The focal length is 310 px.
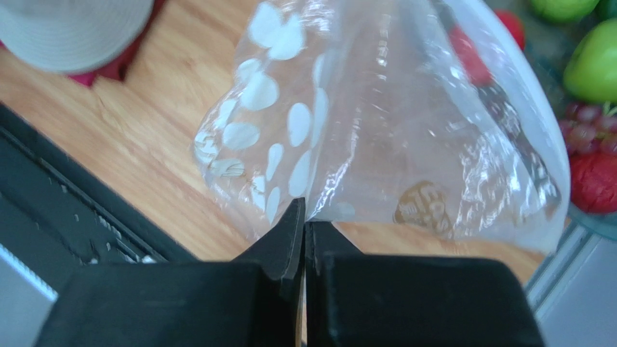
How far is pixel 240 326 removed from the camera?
0.108 feet

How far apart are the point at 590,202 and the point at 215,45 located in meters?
0.471

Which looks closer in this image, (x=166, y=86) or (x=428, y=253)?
(x=428, y=253)

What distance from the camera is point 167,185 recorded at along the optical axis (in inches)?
16.41

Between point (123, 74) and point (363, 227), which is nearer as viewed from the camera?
point (363, 227)

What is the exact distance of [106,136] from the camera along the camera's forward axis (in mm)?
432

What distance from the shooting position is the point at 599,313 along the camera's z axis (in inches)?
13.77

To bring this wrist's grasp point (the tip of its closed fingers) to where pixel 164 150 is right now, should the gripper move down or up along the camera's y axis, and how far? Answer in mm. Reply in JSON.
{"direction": "up", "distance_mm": 47}

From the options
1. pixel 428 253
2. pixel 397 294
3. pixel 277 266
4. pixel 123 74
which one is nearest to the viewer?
pixel 397 294

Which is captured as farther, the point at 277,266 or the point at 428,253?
the point at 428,253

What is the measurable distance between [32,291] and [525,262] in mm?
640

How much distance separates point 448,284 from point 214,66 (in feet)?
1.439

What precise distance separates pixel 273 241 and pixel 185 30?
428mm

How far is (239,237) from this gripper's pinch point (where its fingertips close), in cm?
27.4

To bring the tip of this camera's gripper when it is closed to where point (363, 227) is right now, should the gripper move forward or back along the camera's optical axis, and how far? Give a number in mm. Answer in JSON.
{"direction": "forward", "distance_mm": 234}

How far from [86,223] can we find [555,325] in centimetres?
60.3

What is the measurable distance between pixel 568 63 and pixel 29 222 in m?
0.711

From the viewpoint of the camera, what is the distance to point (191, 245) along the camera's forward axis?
1.338ft

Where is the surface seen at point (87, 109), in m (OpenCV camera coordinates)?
(-0.309, -0.089, 0.438)

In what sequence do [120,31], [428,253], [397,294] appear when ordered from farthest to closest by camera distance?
[120,31]
[428,253]
[397,294]

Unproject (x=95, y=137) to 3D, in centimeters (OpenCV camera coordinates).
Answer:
(-29.5, -5.0, 43.4)

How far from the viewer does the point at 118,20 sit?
39.7cm

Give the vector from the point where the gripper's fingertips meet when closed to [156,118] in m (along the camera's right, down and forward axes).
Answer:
(-0.202, -0.091, 0.275)

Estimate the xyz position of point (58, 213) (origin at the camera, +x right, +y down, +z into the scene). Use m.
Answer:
(-0.344, 0.057, 0.430)

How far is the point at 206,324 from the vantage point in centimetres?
3.0

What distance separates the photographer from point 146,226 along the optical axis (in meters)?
0.420

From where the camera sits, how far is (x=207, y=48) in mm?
422
